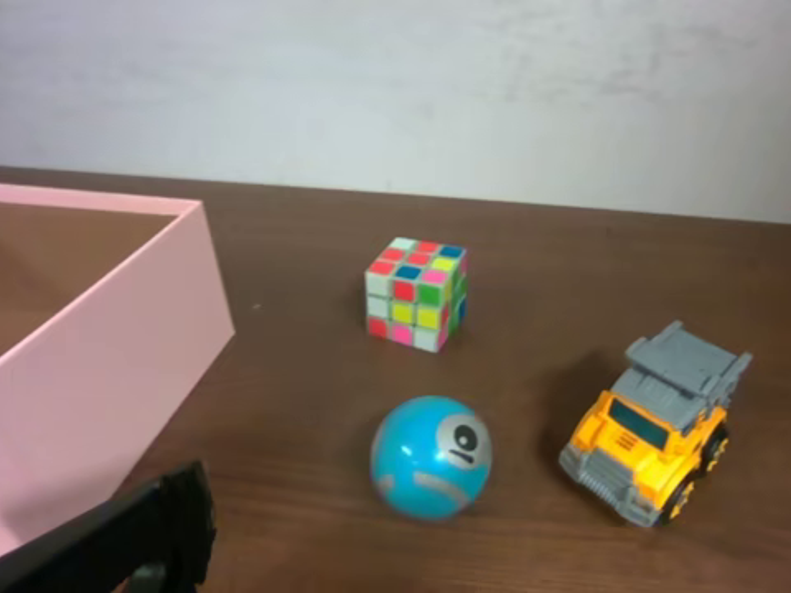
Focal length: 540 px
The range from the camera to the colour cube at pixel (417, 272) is 36.4 cm.
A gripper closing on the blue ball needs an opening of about 5.6 cm.
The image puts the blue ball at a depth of 24.4 cm.
